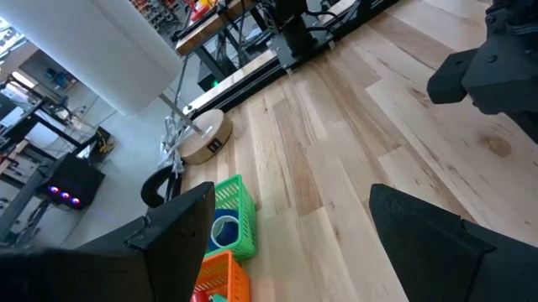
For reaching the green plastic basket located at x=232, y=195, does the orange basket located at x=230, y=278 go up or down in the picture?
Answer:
up
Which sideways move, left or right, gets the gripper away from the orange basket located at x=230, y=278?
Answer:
right
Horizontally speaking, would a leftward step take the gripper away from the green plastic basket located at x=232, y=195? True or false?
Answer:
false
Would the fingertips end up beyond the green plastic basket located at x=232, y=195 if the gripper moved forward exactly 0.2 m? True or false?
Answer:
false
